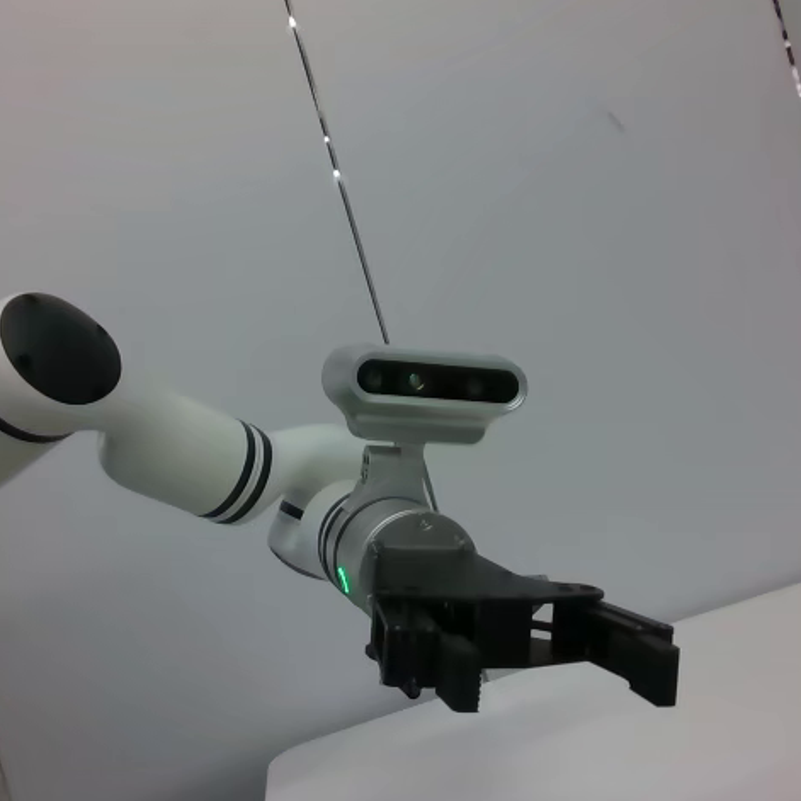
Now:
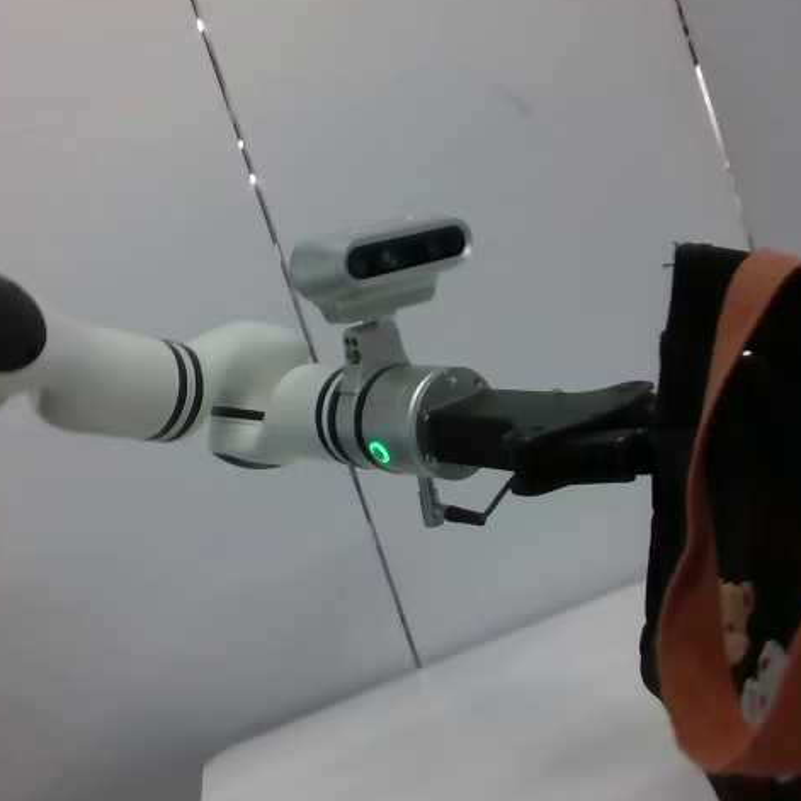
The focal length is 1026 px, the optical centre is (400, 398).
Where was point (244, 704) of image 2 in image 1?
[311, 703]
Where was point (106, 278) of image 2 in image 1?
[192, 276]
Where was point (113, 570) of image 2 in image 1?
[189, 564]
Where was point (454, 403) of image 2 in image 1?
moved
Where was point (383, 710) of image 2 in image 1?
[450, 718]
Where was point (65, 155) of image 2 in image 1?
[156, 155]
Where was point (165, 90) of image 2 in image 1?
[256, 92]
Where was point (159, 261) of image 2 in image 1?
[243, 261]
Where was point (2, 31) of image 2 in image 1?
[100, 31]
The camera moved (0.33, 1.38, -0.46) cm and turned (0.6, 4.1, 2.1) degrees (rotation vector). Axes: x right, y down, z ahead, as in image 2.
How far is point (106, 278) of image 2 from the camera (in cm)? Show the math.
In image 1: (192, 276)
Lens distortion: small
Without the rotation = (192, 276) rotated by (-0.6, -4.1, -2.1) degrees = (110, 294)
Shift in y = 294 - 278 = 16 px
Pixels from centre = 294 - 398 = -104 px
Depth = (focal length * move down - pixels from centre * move ahead) / shift = (1026 * 1.38 - (-104) * (-0.46)) / 16 = (1415.88 - 47.84) / 16 = 1368.04 / 16 = 85.5 cm
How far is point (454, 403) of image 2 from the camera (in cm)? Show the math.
In image 1: it moved, so can't triangulate
Depth: about 50.1 cm
